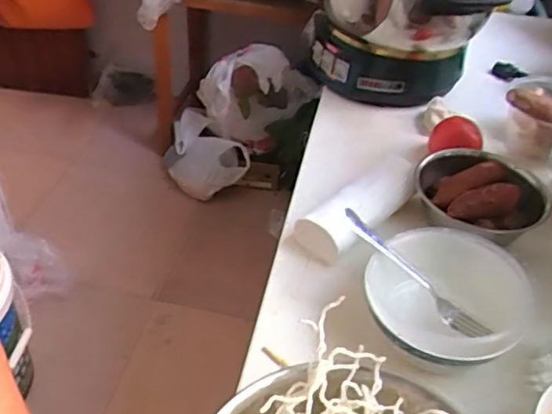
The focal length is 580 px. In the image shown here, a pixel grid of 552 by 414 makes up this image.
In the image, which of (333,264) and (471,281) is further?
(333,264)

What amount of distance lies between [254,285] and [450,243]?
3.680ft

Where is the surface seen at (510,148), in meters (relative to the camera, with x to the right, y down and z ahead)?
(0.349, -0.087, 0.858)

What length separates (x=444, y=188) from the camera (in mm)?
702

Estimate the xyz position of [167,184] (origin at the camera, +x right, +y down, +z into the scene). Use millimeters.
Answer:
(-389, -80, 2060)

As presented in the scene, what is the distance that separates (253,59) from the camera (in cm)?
175.7

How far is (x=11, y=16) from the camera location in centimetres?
214.0

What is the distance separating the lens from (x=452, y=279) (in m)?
0.58

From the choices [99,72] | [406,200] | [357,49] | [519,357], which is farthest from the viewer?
[99,72]

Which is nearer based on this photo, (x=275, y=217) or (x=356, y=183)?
(x=356, y=183)

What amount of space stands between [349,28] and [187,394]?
92.9cm

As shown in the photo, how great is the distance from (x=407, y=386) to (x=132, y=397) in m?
1.06

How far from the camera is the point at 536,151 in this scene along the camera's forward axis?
0.85 m

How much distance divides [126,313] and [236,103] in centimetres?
85.8

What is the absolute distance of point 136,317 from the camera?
5.265ft

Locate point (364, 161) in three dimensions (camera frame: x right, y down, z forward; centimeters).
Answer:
(12.3, -6.4, 80.3)

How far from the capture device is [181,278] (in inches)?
68.62

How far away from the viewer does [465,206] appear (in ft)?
2.12

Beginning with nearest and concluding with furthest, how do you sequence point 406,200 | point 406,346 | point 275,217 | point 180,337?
point 406,346
point 406,200
point 180,337
point 275,217

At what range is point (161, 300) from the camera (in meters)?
1.65

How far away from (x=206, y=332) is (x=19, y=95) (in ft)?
5.17

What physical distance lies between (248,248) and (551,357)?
50.65 inches

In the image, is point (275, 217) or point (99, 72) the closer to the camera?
point (275, 217)
